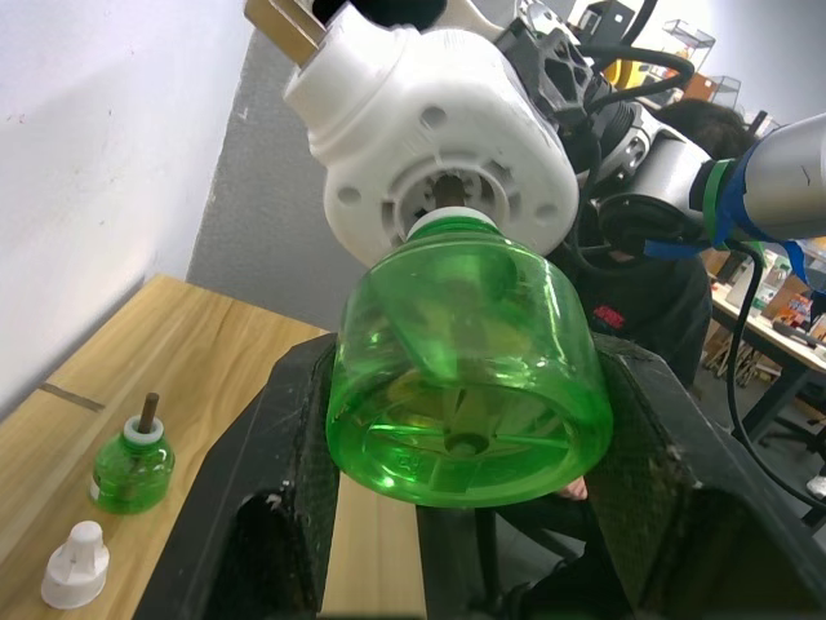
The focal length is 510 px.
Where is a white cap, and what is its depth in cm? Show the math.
Location: (71, 563)
Edges: (49, 558), (106, 573)
Apparent size = sqrt((106 - 49)^2 + (573 - 558)^2) = 59 px
Real size: about 2.7 cm
Distance = focal length * real size / apparent size = 510 * 2.7 / 59 = 23.3 cm
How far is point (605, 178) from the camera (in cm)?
30.0
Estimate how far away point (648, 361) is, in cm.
7.7
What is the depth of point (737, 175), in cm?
26.3
